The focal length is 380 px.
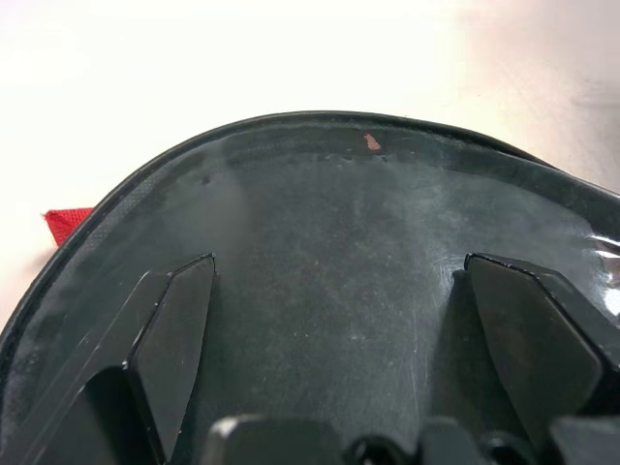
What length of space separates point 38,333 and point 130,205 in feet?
0.147

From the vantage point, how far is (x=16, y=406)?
8.6 cm

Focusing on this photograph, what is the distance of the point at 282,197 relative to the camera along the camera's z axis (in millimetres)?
126

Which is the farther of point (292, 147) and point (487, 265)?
point (292, 147)

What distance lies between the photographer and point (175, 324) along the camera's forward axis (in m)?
0.075

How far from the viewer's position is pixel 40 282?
0.103m

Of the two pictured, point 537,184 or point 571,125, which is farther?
point 571,125

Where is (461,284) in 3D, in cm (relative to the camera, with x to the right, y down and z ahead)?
(4.3, 1.4, 10.6)

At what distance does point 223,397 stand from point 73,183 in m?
0.107

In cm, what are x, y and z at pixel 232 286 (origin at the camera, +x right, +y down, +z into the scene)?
(-2.1, 1.5, 10.7)

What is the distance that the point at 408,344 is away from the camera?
0.317 feet

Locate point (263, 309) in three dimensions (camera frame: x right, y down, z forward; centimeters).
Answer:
(-1.2, 2.0, 10.2)

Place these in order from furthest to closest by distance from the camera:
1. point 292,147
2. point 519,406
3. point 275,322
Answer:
1. point 292,147
2. point 275,322
3. point 519,406

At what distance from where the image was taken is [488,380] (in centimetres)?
9.2

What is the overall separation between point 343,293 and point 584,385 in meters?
0.057

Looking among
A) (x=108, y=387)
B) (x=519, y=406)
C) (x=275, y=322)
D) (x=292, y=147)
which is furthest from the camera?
(x=292, y=147)

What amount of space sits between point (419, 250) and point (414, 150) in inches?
1.64

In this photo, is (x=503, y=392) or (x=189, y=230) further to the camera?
(x=189, y=230)

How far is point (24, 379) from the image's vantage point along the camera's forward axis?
0.292ft

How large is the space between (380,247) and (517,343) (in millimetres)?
46

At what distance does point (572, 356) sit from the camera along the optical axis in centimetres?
6.3

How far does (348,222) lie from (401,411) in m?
0.056

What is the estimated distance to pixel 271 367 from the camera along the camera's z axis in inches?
3.69
